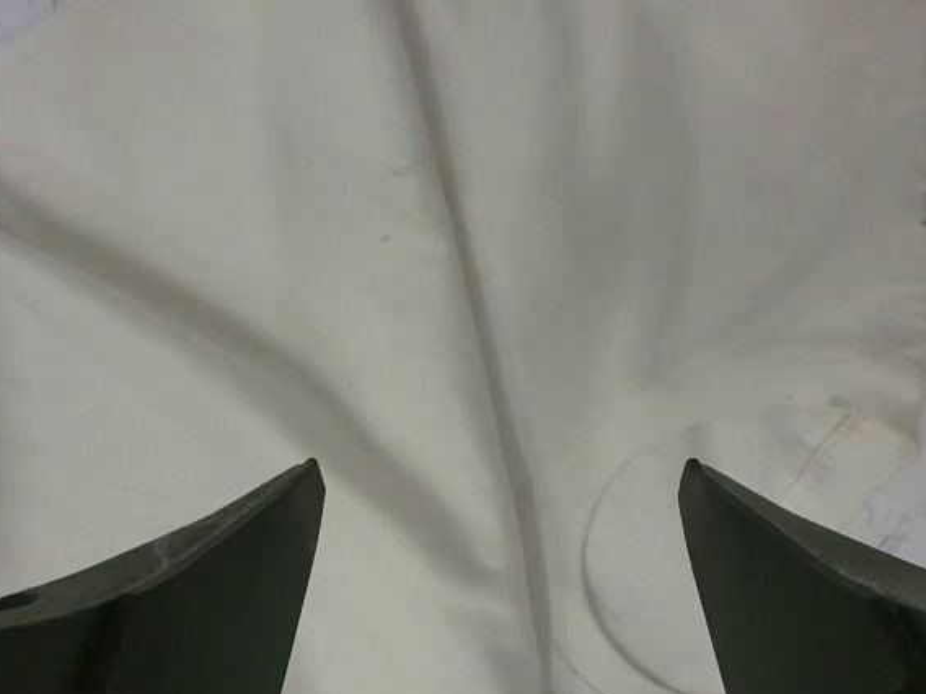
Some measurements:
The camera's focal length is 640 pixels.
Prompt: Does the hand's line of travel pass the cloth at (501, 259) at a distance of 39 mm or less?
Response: yes

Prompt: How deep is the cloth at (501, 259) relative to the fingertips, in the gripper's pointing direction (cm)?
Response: 11 cm or so.

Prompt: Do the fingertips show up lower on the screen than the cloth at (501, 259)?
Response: Yes.

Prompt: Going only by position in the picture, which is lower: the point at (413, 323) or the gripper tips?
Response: In the picture, the gripper tips appear lower than the point at (413, 323).

